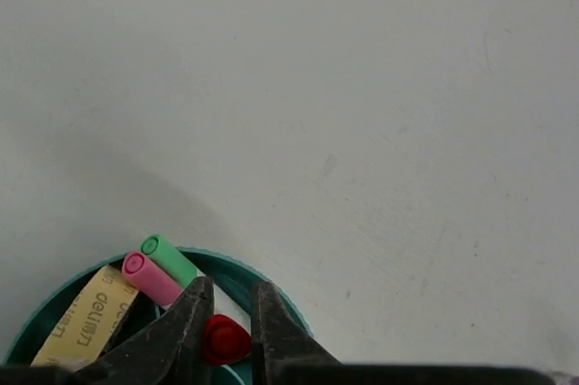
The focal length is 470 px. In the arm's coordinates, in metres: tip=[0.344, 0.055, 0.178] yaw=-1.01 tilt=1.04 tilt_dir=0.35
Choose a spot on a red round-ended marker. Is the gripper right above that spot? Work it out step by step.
Red round-ended marker: pixel (227, 337)
Where the gripper would land: (162, 291)
Gap right in the image ≈ -0.010 m, after correcting for the viewing angle (in raw pixels, the point is right of the landing spot)
Gap up in the image ≈ -0.012 m
Image right, in the arm's axes = (cos(yaw), sin(yaw)) = (cos(-1.01), sin(-1.01)) = (0.532, -0.847)
Image up, in the arm's axes = (-sin(yaw), cos(yaw)) = (0.847, 0.532)
Move = gap right × image right + gap up × image up = -0.010 × (0.532, -0.847) + (-0.012) × (0.847, 0.532) = (-0.015, 0.002) m
Goal = tip + move = (0.344, 0.055) + (-0.015, 0.002) = (0.329, 0.057) m
Length of the move = √((-0.015)² + 0.002²) = 0.015 m
Lined up (within 0.02 m)? 0.015 < 0.02, so yes
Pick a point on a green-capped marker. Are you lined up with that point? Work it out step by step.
Green-capped marker: pixel (155, 246)
Where the gripper would land: (162, 291)
Gap right in the image ≈ -0.019 m
Gap up in the image ≈ 0.018 m
Image right, in the arm's axes = (cos(yaw), sin(yaw)) = (cos(-1.01), sin(-1.01)) = (0.532, -0.847)
Image up, in the arm's axes = (-sin(yaw), cos(yaw)) = (0.847, 0.532)
Move = gap right × image right + gap up × image up = -0.019 × (0.532, -0.847) + 0.018 × (0.847, 0.532) = (0.005, 0.026) m
Goal = tip + move = (0.344, 0.055) + (0.005, 0.026) = (0.349, 0.081) m
Length of the move = √(0.005² + 0.026²) = 0.026 m
Lined up (within 0.02 m)? 0.026 ≥ 0.02, so no
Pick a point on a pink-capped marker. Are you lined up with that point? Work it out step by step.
Pink-capped marker: pixel (137, 267)
Where the gripper would land: (162, 291)
Gap right in the image ≈ -0.027 m
Gap up in the image ≈ 0.008 m
Image right, in the arm's axes = (cos(yaw), sin(yaw)) = (cos(-1.01), sin(-1.01)) = (0.532, -0.847)
Image up, in the arm's axes = (-sin(yaw), cos(yaw)) = (0.847, 0.532)
Move = gap right × image right + gap up × image up = -0.027 × (0.532, -0.847) + 0.008 × (0.847, 0.532) = (-0.008, 0.027) m
Goal = tip + move = (0.344, 0.055) + (-0.008, 0.027) = (0.336, 0.082) m
Length of the move = √((-0.008)² + 0.027²) = 0.028 m
Lined up (within 0.02 m)? 0.028 ≥ 0.02, so no
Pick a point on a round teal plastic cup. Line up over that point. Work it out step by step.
Round teal plastic cup: pixel (236, 265)
Where the gripper would land: (162, 291)
Gap right in the image ≈ 0.020 m
Gap up in the image ≈ 0.012 m
Image right, in the arm's axes = (cos(yaw), sin(yaw)) = (cos(-1.01), sin(-1.01)) = (0.532, -0.847)
Image up, in the arm's axes = (-sin(yaw), cos(yaw)) = (0.847, 0.532)
Move = gap right × image right + gap up × image up = 0.020 × (0.532, -0.847) + 0.012 × (0.847, 0.532) = (0.021, -0.011) m
Goal = tip + move = (0.344, 0.055) + (0.021, -0.011) = (0.365, 0.044) m
Length of the move = √(0.021² + (-0.011)²) = 0.024 m
Lined up before the move (within 0.02 m)? 0.024 ≥ 0.02, so no
